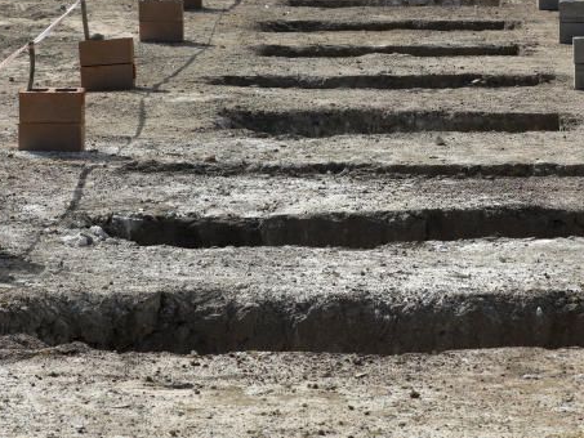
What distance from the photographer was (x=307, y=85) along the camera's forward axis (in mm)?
13322

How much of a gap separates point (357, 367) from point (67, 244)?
2581mm

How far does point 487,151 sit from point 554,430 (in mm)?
5334

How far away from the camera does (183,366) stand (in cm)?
617

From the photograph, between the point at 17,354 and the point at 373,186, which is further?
the point at 373,186

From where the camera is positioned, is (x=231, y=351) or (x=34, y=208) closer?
(x=231, y=351)

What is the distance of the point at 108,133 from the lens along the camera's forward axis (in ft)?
36.2

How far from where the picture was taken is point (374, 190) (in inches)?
364

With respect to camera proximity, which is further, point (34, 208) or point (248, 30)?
point (248, 30)

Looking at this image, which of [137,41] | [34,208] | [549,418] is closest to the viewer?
[549,418]

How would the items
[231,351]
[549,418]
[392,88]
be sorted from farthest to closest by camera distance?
[392,88], [231,351], [549,418]

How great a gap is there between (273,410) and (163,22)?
1064 cm

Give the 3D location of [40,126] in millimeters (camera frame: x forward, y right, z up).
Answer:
(10318, -1949, 719)

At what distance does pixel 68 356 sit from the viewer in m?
6.35

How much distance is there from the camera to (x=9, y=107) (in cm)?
1211

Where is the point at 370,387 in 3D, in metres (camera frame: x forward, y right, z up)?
(5.85, 0.35, -0.75)

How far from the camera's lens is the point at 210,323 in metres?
6.99

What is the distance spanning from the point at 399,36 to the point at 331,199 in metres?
7.39

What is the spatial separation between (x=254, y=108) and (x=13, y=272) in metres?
4.92

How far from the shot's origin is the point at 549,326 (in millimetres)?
6939

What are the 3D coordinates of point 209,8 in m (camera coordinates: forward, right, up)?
(18.76, -1.18, 3.01)

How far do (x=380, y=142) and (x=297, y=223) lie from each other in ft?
7.80

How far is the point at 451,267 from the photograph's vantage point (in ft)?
24.6
